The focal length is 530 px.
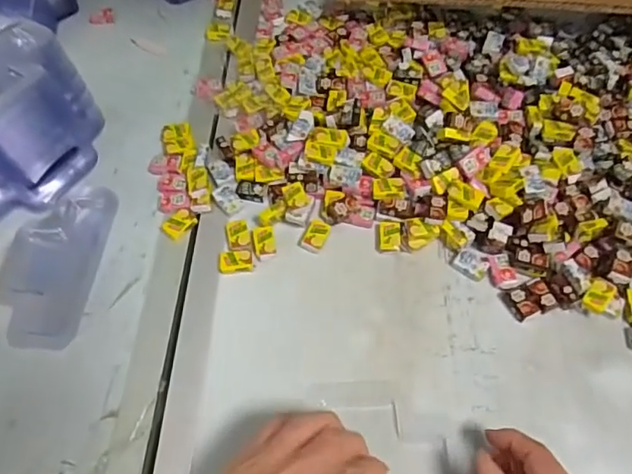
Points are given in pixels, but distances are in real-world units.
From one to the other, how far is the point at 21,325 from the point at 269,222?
0.20 m

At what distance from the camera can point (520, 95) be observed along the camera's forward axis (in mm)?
475

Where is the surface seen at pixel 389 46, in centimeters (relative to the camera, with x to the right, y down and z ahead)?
(7.3, -19.0, 52.6)

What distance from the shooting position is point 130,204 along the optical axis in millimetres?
462

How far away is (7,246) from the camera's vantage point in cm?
44.3

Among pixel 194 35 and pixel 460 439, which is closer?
pixel 460 439

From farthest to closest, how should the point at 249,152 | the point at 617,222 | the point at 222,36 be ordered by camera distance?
the point at 222,36 → the point at 249,152 → the point at 617,222

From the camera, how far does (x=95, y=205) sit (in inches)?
18.22

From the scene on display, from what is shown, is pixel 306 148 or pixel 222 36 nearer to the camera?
pixel 306 148

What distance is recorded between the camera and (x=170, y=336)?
0.40 metres

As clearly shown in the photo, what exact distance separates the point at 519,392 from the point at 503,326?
51mm

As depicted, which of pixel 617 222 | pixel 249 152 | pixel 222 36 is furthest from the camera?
pixel 222 36

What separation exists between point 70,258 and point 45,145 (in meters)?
0.09

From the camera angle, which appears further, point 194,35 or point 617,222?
point 194,35

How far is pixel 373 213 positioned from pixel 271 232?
0.09 metres

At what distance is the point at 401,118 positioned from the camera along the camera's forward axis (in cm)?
46.5

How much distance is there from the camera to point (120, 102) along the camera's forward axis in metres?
0.53

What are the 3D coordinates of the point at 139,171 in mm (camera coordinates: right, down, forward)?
(-163, -61, 486)

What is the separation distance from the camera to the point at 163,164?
47.8cm

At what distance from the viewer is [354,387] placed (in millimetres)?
380

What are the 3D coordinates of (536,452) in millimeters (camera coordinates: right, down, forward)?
(130, 127, 312)

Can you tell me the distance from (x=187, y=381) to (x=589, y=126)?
39.8 cm

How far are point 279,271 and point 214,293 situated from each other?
0.05 meters
